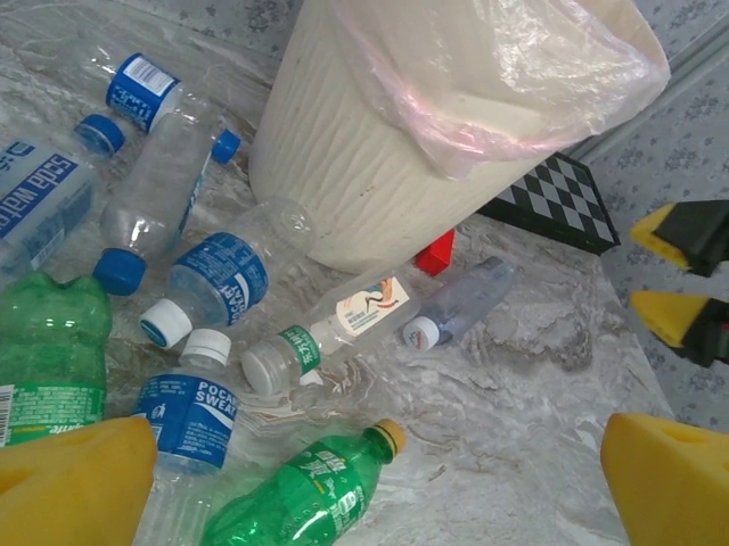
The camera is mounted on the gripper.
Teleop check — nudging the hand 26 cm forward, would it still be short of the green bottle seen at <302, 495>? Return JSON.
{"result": false}
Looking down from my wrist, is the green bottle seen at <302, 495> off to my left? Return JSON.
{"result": true}
